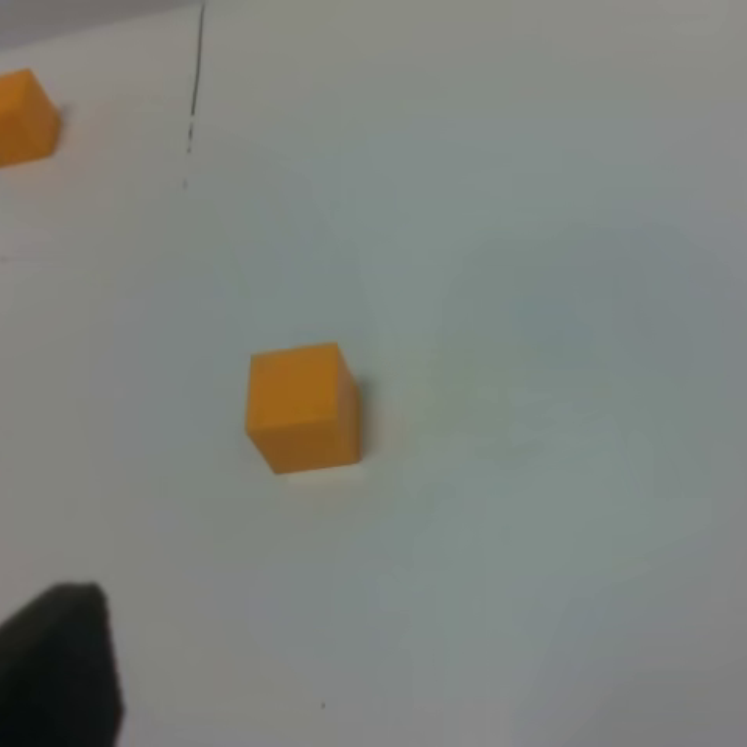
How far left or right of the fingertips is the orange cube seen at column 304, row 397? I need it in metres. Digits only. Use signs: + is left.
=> 0.037
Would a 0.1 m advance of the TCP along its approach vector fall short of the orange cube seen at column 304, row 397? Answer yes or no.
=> yes
